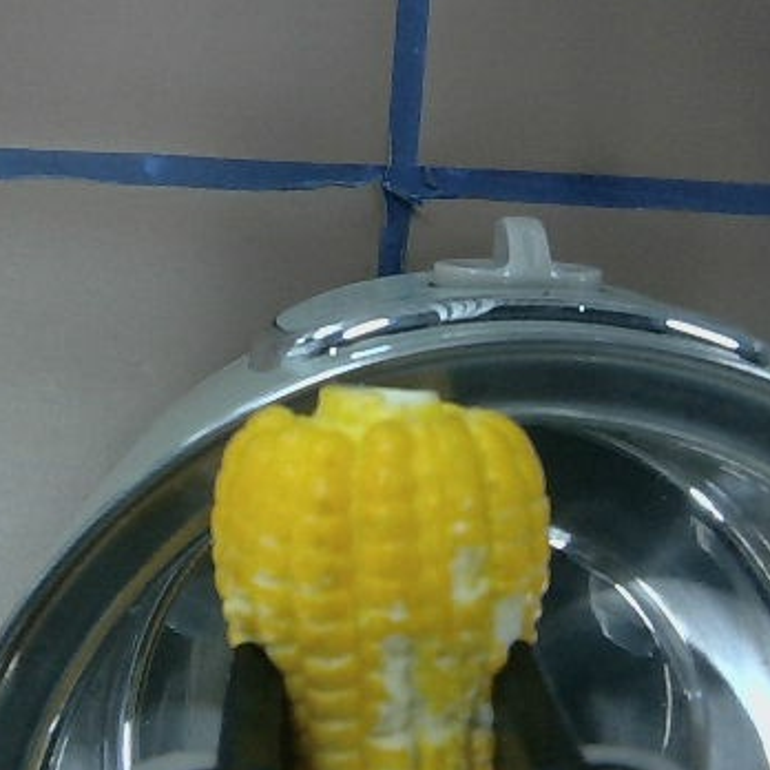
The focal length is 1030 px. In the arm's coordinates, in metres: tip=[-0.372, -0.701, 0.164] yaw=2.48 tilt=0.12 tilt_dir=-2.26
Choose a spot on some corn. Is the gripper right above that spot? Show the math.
Corn: at (383, 536)
Where the gripper would land: (379, 706)
Offset right in the picture ≈ 0.000 m
Offset up in the picture ≈ 0.029 m
Picture right, in the arm's axes = (cos(yaw), sin(yaw)) = (cos(2.48), sin(2.48)) = (-0.789, 0.614)
Picture up, in the arm's axes = (-sin(yaw), cos(yaw)) = (-0.614, -0.789)
Move = offset right × picture right + offset up × picture up = 0.000 × (-0.789, 0.614) + 0.029 × (-0.614, -0.789) = (-0.018, -0.023) m
New position = tip + move = (-0.372, -0.701) + (-0.018, -0.023) = (-0.390, -0.724) m
Length of the move = √((-0.018)² + (-0.023)²) = 0.029 m
Lined up (within 0.02 m)? 0.029 ≥ 0.02, so no
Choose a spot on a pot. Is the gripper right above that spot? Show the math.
Pot: at (516, 324)
Where the gripper would land: (379, 706)
Offset right in the picture ≈ 0.030 m
Offset up in the picture ≈ 0.060 m
Picture right, in the arm's axes = (cos(yaw), sin(yaw)) = (cos(2.48), sin(2.48)) = (-0.789, 0.614)
Picture up, in the arm's axes = (-sin(yaw), cos(yaw)) = (-0.614, -0.789)
Move = offset right × picture right + offset up × picture up = 0.030 × (-0.789, 0.614) + 0.060 × (-0.614, -0.789) = (-0.061, -0.029) m
New position = tip + move = (-0.372, -0.701) + (-0.061, -0.029) = (-0.433, -0.730) m
Length of the move = √((-0.061)² + (-0.029)²) = 0.068 m
Lined up (within 0.02 m)? 0.068 ≥ 0.02, so no
